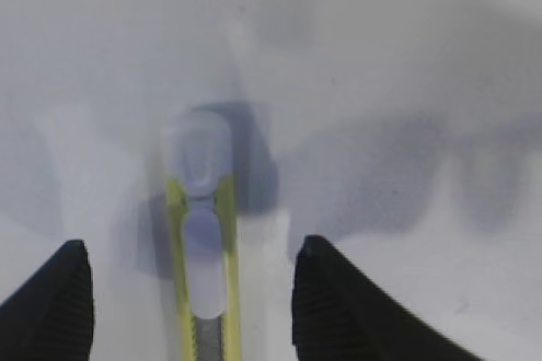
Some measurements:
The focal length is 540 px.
Sideways distance, fingertips to the slim yellow-green utility knife at pixel (205,338)? right: 4 millimeters
